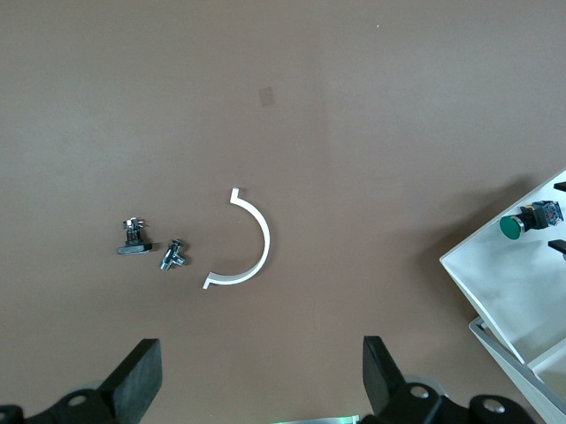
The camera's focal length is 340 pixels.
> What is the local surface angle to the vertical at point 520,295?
roughly 85°
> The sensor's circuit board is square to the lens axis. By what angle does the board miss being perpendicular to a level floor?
roughly 80°
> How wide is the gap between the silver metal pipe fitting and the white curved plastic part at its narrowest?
roughly 5 centimetres
